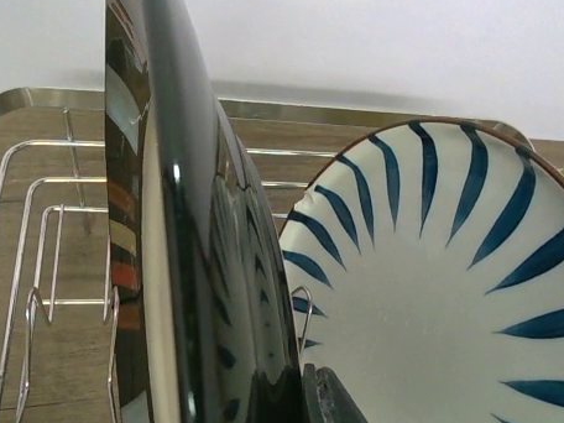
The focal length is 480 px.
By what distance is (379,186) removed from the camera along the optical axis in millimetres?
239

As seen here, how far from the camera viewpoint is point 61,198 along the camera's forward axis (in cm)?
33.2

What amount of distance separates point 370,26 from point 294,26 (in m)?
0.05

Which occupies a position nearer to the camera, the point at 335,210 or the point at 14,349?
the point at 335,210

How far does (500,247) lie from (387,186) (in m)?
0.07

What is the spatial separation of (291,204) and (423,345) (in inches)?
7.06

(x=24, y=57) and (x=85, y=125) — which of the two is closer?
(x=24, y=57)

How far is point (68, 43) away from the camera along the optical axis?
0.33 metres

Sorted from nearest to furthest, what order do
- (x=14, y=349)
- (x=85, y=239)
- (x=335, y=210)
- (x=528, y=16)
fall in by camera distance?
(x=335, y=210)
(x=14, y=349)
(x=85, y=239)
(x=528, y=16)

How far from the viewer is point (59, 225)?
31.8cm

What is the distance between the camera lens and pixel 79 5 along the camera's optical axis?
0.990ft

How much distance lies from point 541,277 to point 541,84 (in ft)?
1.00

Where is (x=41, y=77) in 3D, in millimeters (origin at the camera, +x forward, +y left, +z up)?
(347, 176, 98)

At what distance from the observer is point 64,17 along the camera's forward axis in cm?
30.8

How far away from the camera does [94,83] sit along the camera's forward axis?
1.173 feet

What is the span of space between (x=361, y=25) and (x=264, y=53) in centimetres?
7.2

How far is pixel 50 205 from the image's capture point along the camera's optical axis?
12.88 inches

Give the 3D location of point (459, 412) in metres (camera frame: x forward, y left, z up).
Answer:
(0.192, -0.071, -0.081)

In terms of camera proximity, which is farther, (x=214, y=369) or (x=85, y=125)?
(x=85, y=125)

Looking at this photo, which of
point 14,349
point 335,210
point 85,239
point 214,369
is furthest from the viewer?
point 85,239

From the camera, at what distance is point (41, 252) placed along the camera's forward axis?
308 millimetres

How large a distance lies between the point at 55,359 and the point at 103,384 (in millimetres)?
32

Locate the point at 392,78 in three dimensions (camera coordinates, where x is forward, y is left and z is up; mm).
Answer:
(390, -88, 106)
